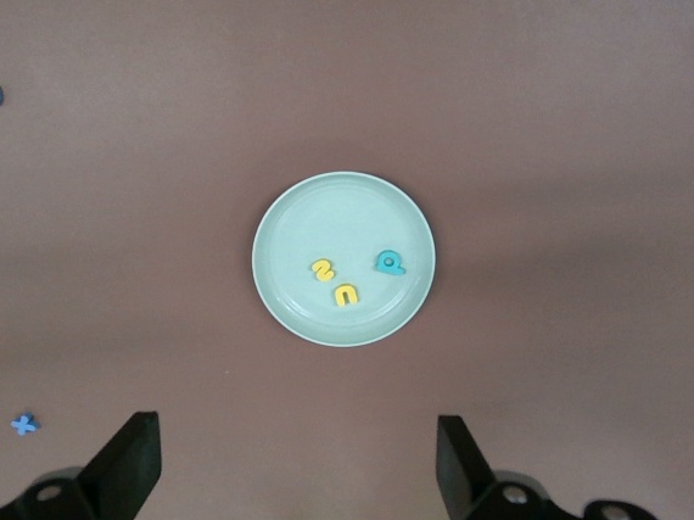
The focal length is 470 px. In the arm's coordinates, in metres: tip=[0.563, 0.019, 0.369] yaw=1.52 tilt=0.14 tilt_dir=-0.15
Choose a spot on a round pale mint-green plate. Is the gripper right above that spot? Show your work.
Round pale mint-green plate: at (343, 218)
Spot straight below the gripper: (325, 223)
Offset right in the image: about 0.021 m
Offset up in the image: about 0.005 m
Image right, in the arm's axes = (cos(yaw), sin(yaw)) = (cos(1.52), sin(1.52)) = (0.051, 0.999)
Image up, in the arm's axes = (-sin(yaw), cos(yaw)) = (-0.999, 0.051)
Move = offset right * image right + offset up * image up = 0.021 * (0.051, 0.999) + 0.005 * (-0.999, 0.051) = (-0.004, 0.021) m
Target = tip + move = (0.563, 0.019) + (-0.004, 0.021) = (0.559, 0.040) m
Length of the move = sqrt((-0.004)^2 + 0.021^2) = 0.021 m
Lined up (within 0.02 m)? 0.021 >= 0.02, so no
